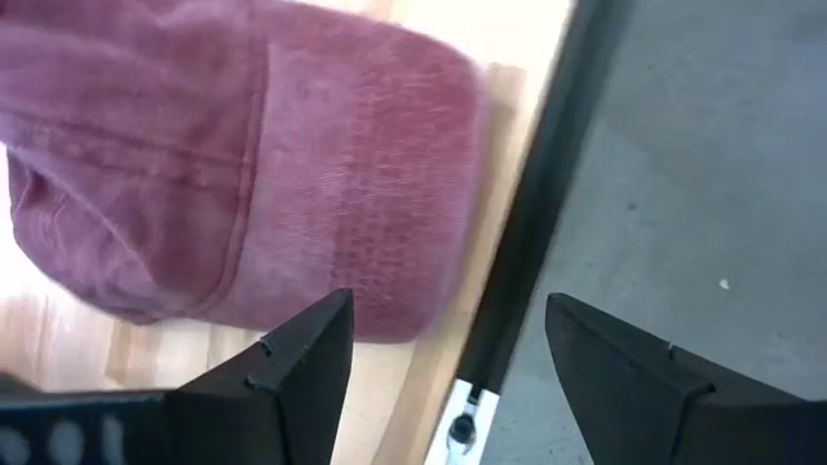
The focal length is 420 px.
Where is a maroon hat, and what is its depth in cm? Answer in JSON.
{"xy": [242, 140], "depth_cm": 14.6}
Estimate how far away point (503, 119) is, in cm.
17.2
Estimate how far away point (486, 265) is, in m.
0.179
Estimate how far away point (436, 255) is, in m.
0.140
